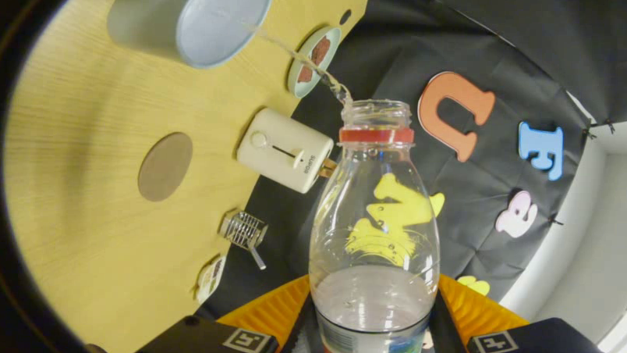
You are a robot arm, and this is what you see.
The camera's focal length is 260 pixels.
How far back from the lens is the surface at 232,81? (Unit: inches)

12.7 inches

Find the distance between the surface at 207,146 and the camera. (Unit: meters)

0.366 meters

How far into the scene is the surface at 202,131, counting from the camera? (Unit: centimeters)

32.7 centimeters

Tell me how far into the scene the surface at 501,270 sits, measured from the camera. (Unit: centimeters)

95.1 centimeters

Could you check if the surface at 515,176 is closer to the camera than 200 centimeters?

yes

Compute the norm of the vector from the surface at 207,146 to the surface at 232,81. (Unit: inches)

4.5 inches

